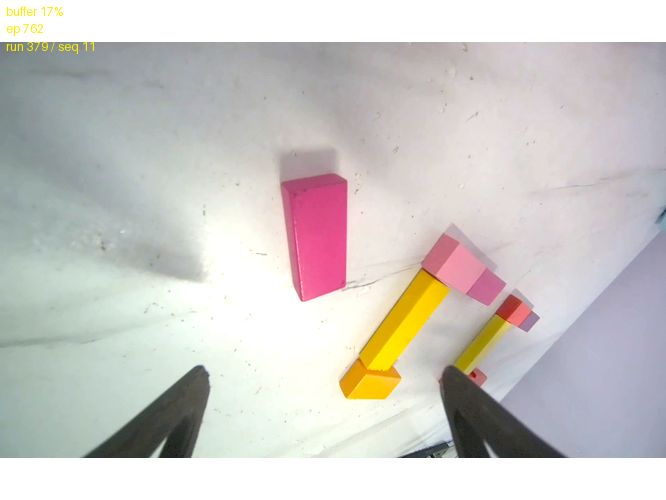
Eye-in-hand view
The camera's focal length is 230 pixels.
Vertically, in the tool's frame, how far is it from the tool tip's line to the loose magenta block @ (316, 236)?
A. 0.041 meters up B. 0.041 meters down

A

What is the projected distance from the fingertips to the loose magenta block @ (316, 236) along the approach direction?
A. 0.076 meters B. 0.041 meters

B

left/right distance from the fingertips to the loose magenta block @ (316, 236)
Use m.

0.005 meters left.

